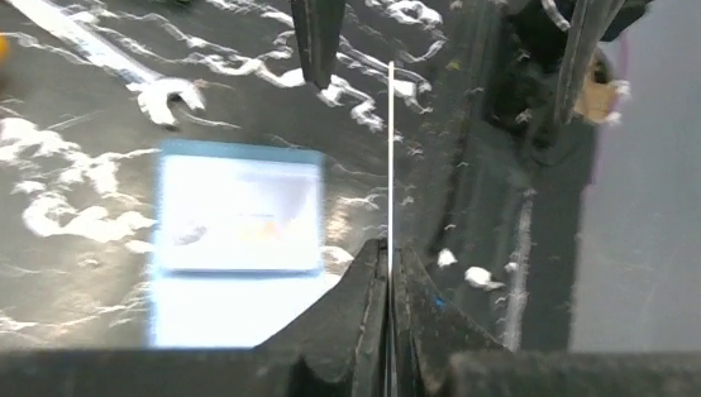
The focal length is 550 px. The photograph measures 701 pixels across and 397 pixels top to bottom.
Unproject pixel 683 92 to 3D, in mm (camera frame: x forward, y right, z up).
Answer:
(544, 353, 112)

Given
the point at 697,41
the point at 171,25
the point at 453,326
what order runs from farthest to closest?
the point at 697,41
the point at 171,25
the point at 453,326

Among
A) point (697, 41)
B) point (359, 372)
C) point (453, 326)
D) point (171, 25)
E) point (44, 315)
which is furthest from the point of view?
point (697, 41)

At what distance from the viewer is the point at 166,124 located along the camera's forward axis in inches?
14.03

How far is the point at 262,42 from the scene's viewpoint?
1.313 ft

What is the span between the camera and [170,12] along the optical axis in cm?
38.4

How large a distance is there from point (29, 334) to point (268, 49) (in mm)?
231

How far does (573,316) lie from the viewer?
41.2 centimetres

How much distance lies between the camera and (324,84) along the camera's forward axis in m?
0.20

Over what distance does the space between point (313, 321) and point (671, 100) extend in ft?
1.87

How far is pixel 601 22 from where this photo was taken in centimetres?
15.0

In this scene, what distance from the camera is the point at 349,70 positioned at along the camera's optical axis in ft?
1.37

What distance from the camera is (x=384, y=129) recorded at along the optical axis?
16.21 inches

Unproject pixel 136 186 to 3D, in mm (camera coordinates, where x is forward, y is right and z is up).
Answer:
(341, -128, 7)

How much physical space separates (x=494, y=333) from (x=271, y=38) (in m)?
0.27

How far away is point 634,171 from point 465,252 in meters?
0.20

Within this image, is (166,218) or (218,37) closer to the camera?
(166,218)

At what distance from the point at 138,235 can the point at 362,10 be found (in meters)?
0.24

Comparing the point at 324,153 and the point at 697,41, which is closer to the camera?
the point at 324,153

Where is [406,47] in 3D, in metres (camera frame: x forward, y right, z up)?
(0.442, 0.047, 0.124)

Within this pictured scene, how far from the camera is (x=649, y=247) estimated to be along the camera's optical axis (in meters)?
0.46

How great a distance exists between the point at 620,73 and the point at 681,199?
0.444ft

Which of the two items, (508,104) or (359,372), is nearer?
(359,372)
